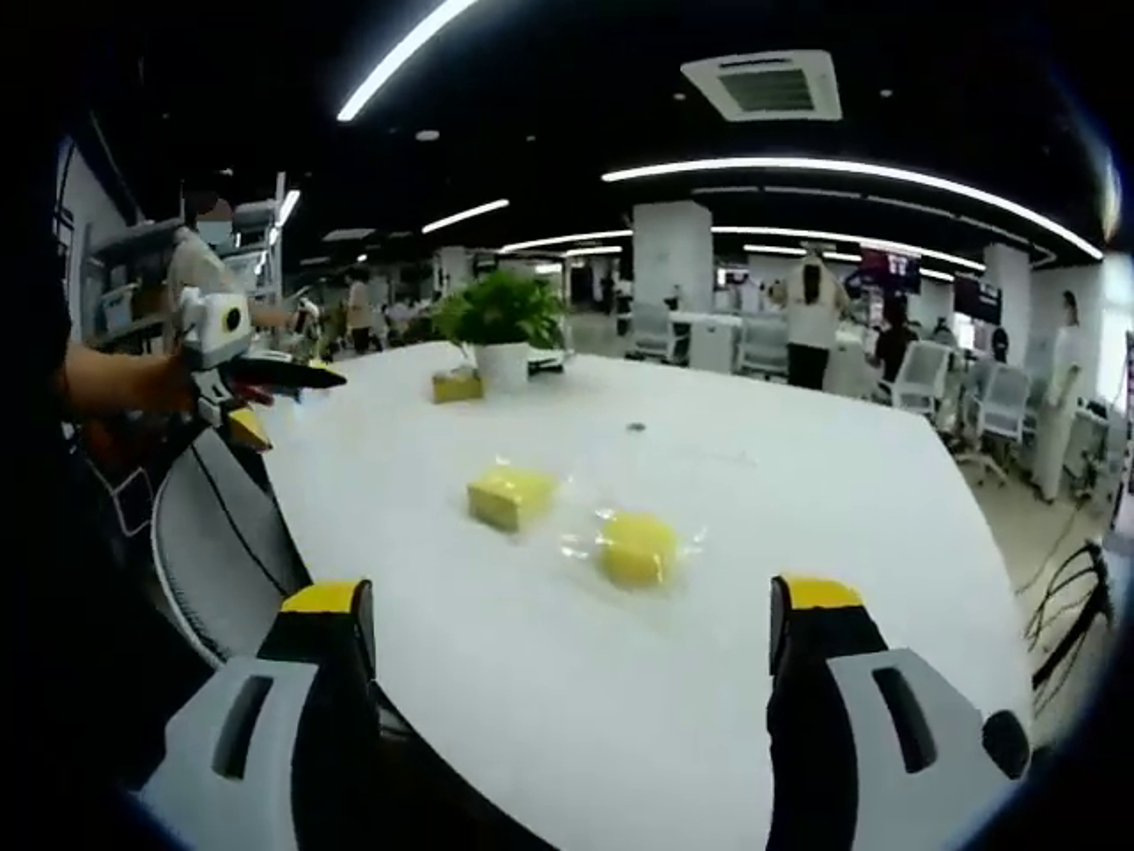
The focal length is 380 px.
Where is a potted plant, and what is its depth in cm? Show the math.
Position in the image: (505, 314)
Opposite edges: (473, 350), (549, 288)
Size in pixels = sqrt((549 - 473)^2 + (350 - 288)^2) = 98 px
Actual size ≈ 25.3 cm
Distance = focal length * actual size / size in pixels = 380 * 25.3 / 98 = 98.1 cm
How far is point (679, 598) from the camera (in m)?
0.308
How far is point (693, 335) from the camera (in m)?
3.129
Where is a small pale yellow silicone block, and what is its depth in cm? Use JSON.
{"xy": [640, 545], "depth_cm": 33.4}
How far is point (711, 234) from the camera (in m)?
5.128
